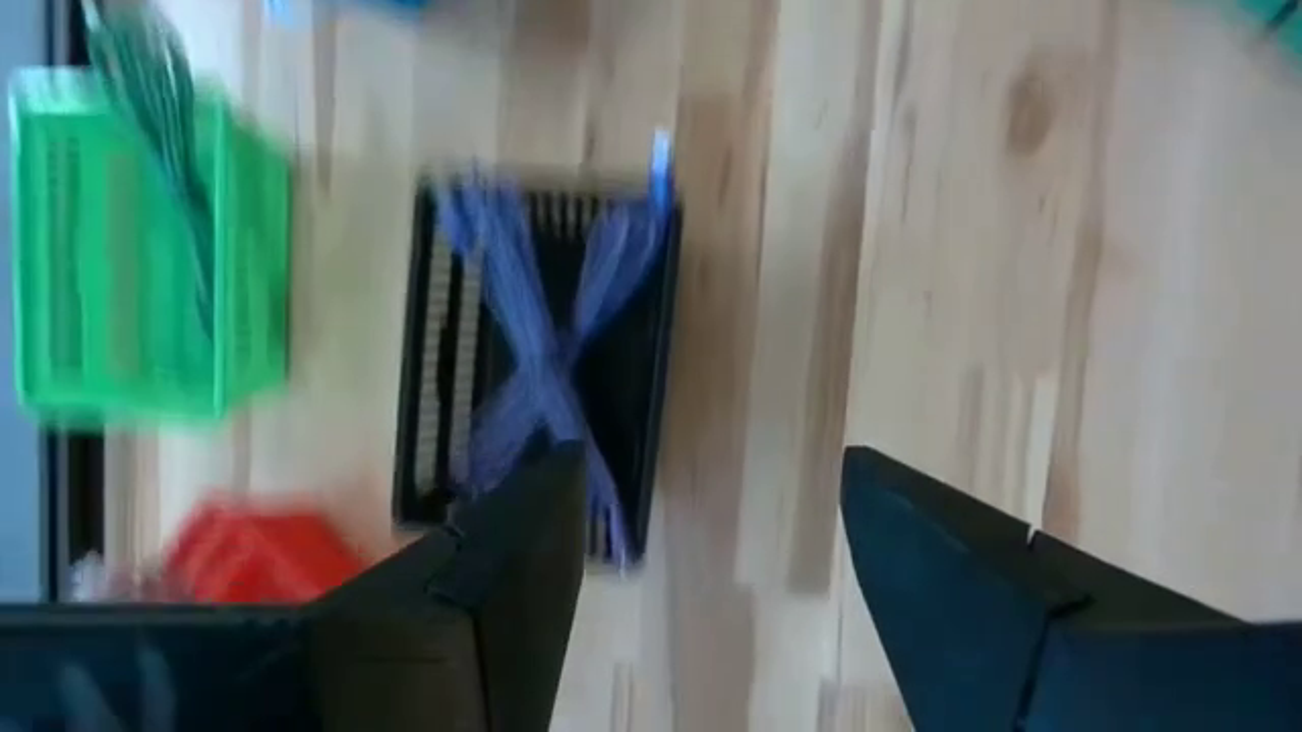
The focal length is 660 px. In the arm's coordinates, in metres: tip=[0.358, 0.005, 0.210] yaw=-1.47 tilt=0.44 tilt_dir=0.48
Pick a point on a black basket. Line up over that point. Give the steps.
Black basket: pixel (458, 364)
Where the gripper would land: (755, 438)
Offset right in the image: about -0.134 m
Offset up in the image: about 0.035 m
Image right, in the arm's axes = (cos(yaw), sin(yaw)) = (cos(-1.47), sin(-1.47)) = (0.101, -0.995)
Image up, in the arm's axes = (-sin(yaw), cos(yaw)) = (0.995, 0.101)
Move = offset right * image right + offset up * image up = -0.134 * (0.101, -0.995) + 0.035 * (0.995, 0.101) = (0.021, 0.137) m
New position = tip + move = (0.358, 0.005) + (0.021, 0.137) = (0.379, 0.142) m
Length of the move = sqrt(0.021^2 + 0.137^2) = 0.139 m
Already lined up (within 0.02 m)? 0.139 >= 0.02, so no
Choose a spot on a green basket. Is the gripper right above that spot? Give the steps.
Green basket: pixel (125, 362)
Where the gripper would land: (755, 438)
Offset right in the image: about -0.339 m
Offset up in the image: about 0.039 m
Image right, in the arm's axes = (cos(yaw), sin(yaw)) = (cos(-1.47), sin(-1.47)) = (0.101, -0.995)
Image up, in the arm's axes = (-sin(yaw), cos(yaw)) = (0.995, 0.101)
Move = offset right * image right + offset up * image up = -0.339 * (0.101, -0.995) + 0.039 * (0.995, 0.101) = (0.005, 0.341) m
New position = tip + move = (0.358, 0.005) + (0.005, 0.341) = (0.363, 0.346) m
Length of the move = sqrt(0.005^2 + 0.341^2) = 0.341 m
Lined up (within 0.02 m)? 0.341 >= 0.02, so no
